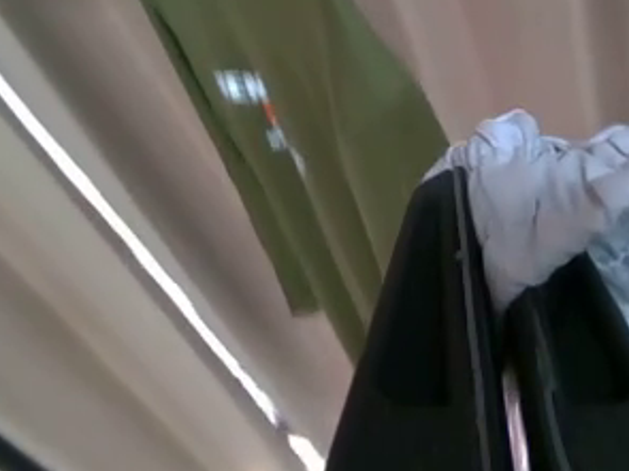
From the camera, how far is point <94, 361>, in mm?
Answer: Close to 924 millimeters.
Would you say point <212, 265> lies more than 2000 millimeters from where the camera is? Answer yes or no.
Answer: No
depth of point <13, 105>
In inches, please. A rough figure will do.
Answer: Point <13, 105> sits about 27 inches away.
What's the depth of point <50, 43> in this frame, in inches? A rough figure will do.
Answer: Point <50, 43> sits about 26 inches away.
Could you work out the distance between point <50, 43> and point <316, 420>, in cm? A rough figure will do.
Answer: About 67 centimeters, straight-line.
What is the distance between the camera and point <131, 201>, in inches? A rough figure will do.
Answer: 31 inches, roughly.
